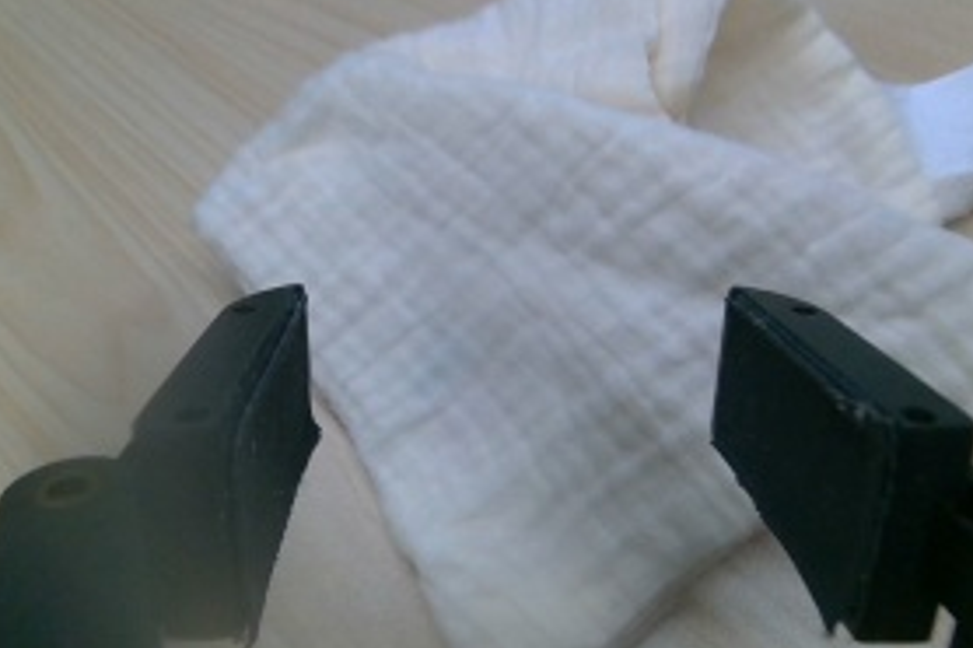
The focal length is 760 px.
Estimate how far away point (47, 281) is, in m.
0.219
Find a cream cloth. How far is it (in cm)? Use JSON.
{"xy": [512, 355], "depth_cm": 17.8}
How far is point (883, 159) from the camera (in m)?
0.190
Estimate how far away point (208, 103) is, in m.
0.247
